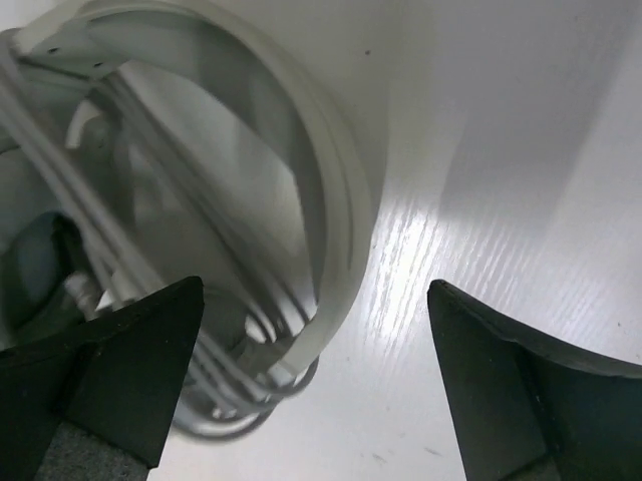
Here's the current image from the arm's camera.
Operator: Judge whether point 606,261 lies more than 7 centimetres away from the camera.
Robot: Yes.
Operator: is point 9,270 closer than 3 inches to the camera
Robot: No.
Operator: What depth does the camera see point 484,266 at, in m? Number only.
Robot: 0.179
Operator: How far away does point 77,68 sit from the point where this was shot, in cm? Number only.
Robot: 17.0
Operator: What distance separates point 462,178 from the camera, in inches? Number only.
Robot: 6.5
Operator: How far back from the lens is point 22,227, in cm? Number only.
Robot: 16.9
